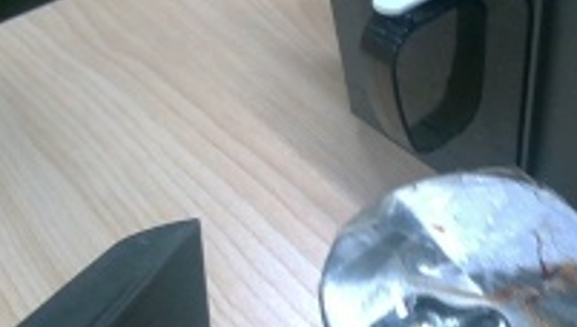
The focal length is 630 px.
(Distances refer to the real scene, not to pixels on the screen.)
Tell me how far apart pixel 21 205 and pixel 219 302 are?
0.423 feet

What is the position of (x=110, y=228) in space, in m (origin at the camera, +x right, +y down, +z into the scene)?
(-0.079, 0.030, 0.301)

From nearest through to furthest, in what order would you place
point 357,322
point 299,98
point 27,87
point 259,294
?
point 357,322
point 259,294
point 299,98
point 27,87

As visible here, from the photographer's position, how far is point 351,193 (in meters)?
0.284

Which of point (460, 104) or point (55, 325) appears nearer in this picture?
point (55, 325)

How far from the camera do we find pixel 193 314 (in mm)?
94

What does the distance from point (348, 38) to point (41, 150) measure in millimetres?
179

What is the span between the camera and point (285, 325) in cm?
23.8

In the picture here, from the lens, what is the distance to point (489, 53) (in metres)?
0.213

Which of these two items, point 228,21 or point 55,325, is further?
point 228,21

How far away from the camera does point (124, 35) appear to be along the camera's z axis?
44.4 centimetres

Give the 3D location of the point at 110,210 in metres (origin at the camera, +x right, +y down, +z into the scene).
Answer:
(-0.081, 0.023, 0.310)

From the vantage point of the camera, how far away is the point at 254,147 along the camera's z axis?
0.325 m

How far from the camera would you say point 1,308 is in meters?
0.278

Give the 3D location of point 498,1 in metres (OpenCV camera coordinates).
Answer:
(0.068, -0.053, 0.199)

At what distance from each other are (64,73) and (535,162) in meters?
0.304

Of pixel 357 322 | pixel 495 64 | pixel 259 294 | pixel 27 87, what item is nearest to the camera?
pixel 357 322

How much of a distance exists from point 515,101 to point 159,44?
272 mm

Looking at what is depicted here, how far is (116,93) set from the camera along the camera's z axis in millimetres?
390

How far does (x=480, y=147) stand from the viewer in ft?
0.780

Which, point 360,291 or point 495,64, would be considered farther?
point 495,64

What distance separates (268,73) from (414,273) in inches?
10.34
